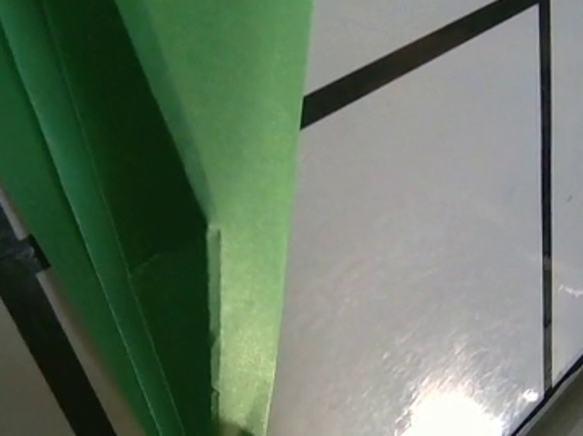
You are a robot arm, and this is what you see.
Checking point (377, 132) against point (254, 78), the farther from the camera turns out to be point (377, 132).
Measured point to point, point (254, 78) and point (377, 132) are 3 centimeters apart.
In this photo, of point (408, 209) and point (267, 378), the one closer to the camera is point (267, 378).
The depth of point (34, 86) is 6 centimeters.
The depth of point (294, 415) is 10 centimeters.
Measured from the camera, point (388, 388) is 11 centimeters away.
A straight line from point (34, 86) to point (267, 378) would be 5 centimeters long.
